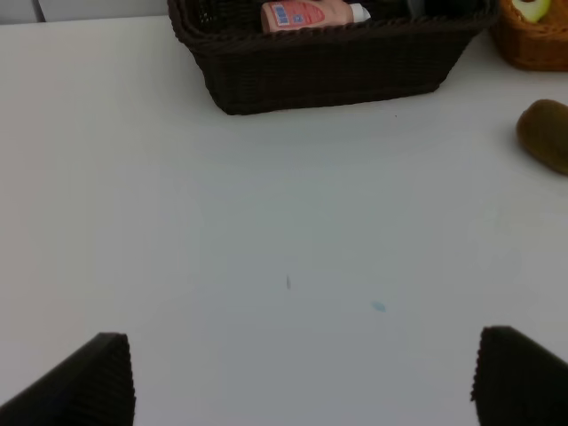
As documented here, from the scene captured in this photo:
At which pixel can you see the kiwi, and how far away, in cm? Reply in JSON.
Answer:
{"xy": [546, 132], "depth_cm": 49.8}

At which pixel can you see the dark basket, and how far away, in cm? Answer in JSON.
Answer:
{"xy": [328, 71], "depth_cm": 51.0}

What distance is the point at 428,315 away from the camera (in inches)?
16.26

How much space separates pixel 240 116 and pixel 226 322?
0.228 m

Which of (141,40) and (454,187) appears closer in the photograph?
(454,187)

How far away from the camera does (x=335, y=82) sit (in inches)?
20.68

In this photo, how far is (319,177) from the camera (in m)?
0.500

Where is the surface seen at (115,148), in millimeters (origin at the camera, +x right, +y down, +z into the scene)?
(-163, -64, 509)

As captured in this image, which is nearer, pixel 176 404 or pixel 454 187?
pixel 176 404

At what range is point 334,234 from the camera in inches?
18.09

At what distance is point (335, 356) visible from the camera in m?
0.390

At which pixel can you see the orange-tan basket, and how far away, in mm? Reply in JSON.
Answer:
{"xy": [533, 49], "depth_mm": 562}

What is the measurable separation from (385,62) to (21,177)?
0.348m

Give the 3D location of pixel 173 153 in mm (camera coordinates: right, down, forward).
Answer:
(-109, -60, 510)

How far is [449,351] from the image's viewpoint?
0.395m

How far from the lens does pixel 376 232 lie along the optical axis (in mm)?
462

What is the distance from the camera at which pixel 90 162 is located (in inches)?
19.57

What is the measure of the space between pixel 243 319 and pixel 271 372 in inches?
1.84

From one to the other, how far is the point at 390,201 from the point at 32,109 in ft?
1.180

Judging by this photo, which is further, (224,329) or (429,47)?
(429,47)
